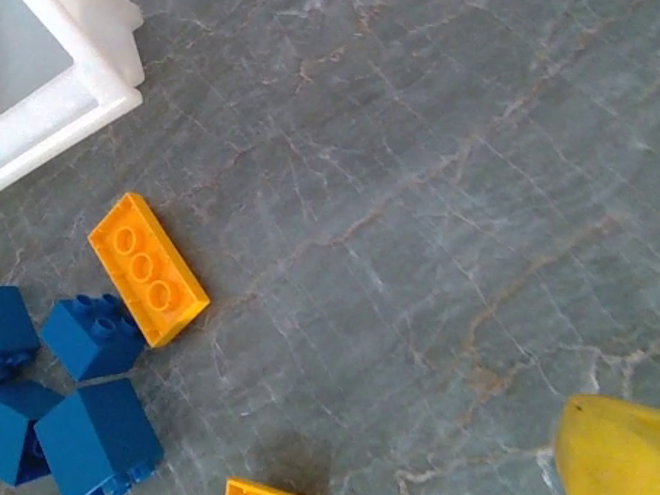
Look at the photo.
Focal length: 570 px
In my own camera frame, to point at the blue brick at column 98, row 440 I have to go down.
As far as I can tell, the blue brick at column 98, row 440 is 230 millimeters from the camera.
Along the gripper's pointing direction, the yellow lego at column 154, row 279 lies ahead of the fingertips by 144 millimeters.
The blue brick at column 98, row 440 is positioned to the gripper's left.
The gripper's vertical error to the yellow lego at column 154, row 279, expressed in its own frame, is 66 millimeters down.
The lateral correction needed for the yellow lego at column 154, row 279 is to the left.
